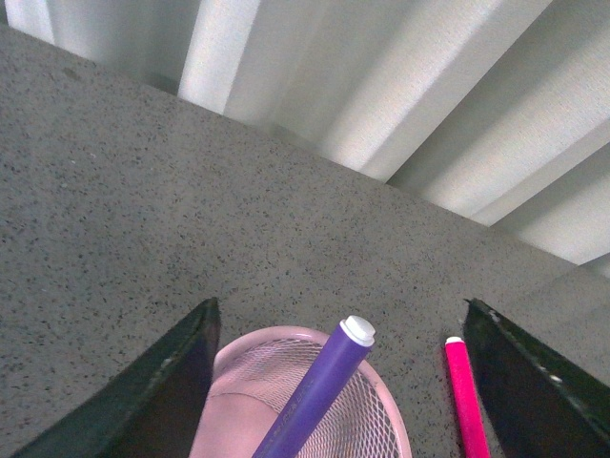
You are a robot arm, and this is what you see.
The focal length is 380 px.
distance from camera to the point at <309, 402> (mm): 141
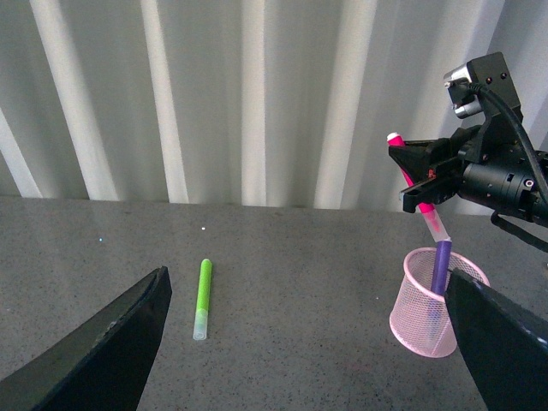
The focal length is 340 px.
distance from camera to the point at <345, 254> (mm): 559
